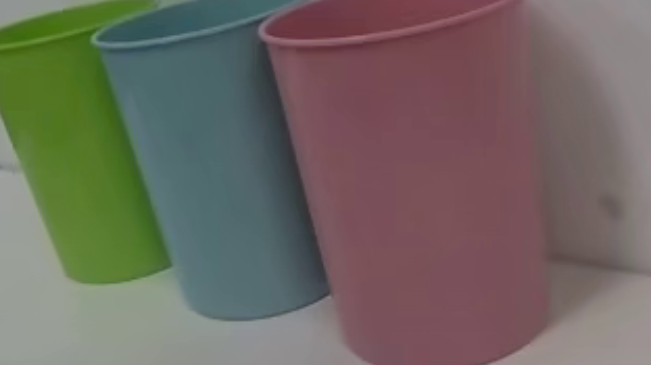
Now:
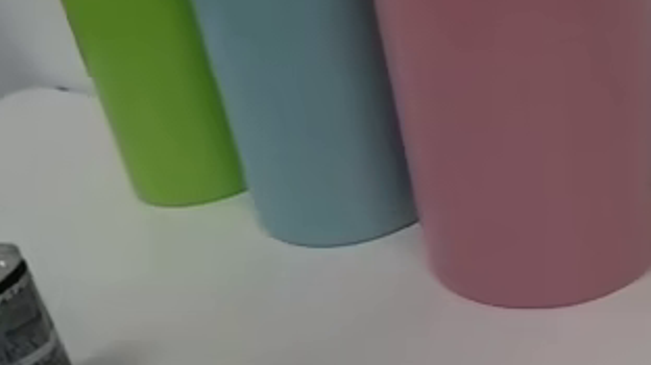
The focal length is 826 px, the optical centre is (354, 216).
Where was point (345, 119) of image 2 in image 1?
[259, 201]
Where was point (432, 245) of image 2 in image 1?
[345, 315]
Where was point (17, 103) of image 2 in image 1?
out of view
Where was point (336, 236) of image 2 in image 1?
[256, 310]
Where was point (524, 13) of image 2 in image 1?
[411, 107]
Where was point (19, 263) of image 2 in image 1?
out of view
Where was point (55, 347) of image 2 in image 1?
out of view
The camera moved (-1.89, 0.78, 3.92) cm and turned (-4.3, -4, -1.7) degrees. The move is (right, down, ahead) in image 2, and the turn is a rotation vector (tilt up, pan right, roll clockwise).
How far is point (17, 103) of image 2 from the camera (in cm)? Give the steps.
Same point in image 1: out of view, so can't triangulate
Estimated depth ≈ 109.8 cm
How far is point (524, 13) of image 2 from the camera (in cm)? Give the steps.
Same point in image 1: (411, 107)
Lens distortion: small
Without the rotation = (411, 107) rotated by (4.3, 4, 1.7) degrees = (475, 45)
Shift in x = 475 - 524 = -49 px
Pixels from centre = 475 - 354 = 121 px
Depth = (focal length · move right - pixels from centre · move ahead) / shift = (826 · (-1.89) - 121 · 3.92) / (-49) = (-1561.14 - 474.32) / (-49) = -2035.46 / (-49) = 41.5 cm
